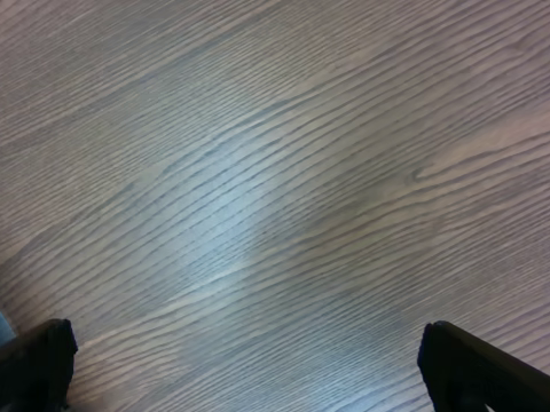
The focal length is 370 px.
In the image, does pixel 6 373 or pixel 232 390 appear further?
pixel 232 390

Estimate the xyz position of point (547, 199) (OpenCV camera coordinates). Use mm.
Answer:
(253, -6, 364)

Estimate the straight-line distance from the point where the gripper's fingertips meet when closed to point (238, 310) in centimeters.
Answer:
27.7

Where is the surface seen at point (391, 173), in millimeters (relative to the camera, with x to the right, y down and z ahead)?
(109, -31, 361)

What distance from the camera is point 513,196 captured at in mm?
363

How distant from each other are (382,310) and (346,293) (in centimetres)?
3.7

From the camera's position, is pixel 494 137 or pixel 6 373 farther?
pixel 494 137

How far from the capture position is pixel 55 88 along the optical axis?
13.96 inches

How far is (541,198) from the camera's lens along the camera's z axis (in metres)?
0.36

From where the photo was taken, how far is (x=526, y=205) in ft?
1.19

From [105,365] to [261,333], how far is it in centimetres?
16.1

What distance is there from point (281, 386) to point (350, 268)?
0.13 m

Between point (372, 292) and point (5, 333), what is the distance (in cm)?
36.6

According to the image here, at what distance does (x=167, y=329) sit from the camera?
36.1 cm

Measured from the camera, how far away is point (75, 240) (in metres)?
0.36

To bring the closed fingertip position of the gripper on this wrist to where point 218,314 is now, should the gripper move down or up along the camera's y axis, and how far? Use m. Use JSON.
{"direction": "down", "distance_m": 0.072}

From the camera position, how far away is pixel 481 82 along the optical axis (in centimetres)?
36.1

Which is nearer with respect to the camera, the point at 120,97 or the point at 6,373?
the point at 6,373

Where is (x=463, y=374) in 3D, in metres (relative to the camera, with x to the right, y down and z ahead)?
(0.039, 0.035, 0.080)

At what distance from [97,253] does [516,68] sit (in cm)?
43.8

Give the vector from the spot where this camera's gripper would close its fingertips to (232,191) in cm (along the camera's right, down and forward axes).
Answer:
(-3.5, -4.8, 26.5)

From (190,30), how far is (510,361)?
1.212 feet

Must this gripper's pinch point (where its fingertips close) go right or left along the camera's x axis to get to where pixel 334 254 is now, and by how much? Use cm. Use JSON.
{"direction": "right", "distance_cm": 6.3}

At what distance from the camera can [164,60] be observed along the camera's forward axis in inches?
14.00

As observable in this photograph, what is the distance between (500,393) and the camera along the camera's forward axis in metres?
0.07
